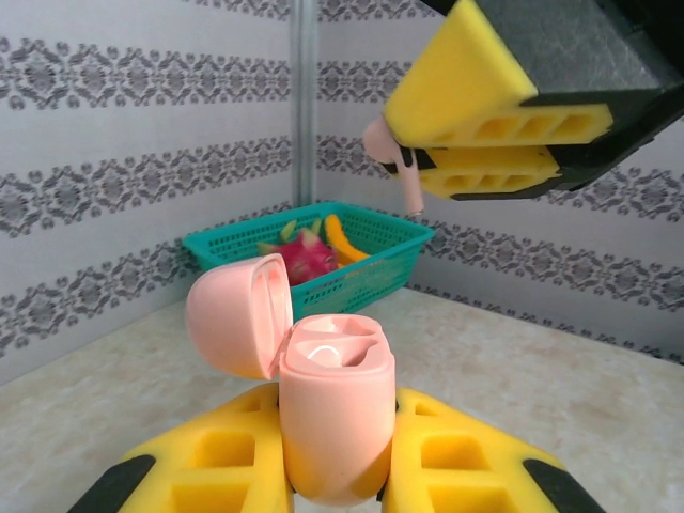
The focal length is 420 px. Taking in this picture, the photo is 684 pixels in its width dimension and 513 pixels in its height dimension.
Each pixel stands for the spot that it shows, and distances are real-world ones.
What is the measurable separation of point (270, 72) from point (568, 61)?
2.388ft

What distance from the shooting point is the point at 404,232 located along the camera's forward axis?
75.4 centimetres

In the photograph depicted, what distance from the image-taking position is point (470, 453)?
0.068m

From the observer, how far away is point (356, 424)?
0.215ft

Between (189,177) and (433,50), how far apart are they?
0.598m

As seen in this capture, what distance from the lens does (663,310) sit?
618 millimetres

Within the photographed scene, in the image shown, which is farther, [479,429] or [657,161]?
[657,161]

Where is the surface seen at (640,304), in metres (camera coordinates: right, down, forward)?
(0.464, 0.067, 0.631)

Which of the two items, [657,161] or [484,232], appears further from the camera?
[484,232]

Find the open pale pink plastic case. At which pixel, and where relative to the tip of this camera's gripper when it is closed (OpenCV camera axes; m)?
[331,412], offset (-0.001, -0.011, -0.029)

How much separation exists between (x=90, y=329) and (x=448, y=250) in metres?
0.590

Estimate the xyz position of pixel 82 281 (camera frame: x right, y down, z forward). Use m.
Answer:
(-0.330, 0.028, 0.546)

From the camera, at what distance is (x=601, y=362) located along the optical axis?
555mm

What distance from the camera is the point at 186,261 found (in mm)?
687

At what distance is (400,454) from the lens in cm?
6.8

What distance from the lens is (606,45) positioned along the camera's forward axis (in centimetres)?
11.1

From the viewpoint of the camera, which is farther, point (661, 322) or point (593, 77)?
point (661, 322)

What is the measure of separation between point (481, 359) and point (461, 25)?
1.682 feet
